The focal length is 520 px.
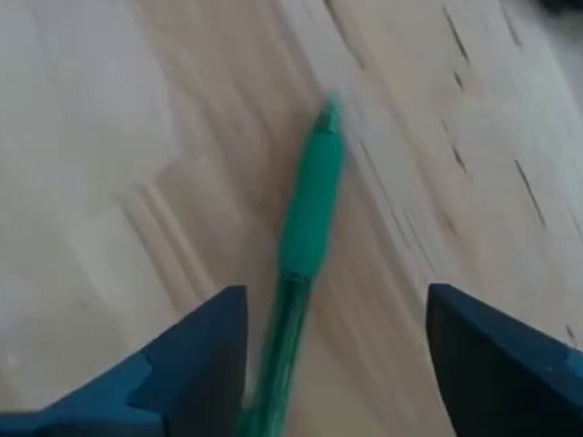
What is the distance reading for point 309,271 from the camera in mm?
132

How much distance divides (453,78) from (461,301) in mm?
62

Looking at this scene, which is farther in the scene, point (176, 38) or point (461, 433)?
point (176, 38)

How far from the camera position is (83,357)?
0.14 metres

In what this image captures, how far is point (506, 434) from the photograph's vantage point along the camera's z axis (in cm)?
7.4

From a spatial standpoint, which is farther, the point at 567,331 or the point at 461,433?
the point at 567,331

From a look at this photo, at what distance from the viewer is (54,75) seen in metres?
0.13

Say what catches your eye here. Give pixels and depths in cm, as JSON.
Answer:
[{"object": "green pen", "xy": [304, 241], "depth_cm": 13.0}]

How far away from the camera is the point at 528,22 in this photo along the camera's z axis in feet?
0.42

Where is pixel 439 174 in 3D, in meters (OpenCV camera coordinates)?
(0.038, -0.011, 0.132)

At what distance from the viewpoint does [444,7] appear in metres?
0.13

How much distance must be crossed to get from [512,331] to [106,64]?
0.11 m

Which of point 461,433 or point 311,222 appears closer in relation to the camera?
point 461,433

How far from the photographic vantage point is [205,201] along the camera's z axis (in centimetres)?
13.4

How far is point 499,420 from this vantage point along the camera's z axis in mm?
76

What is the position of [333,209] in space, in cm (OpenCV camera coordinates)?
(1.1, -0.2, 13.4)

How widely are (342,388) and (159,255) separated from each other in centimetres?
6.1

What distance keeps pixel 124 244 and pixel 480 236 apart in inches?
3.69
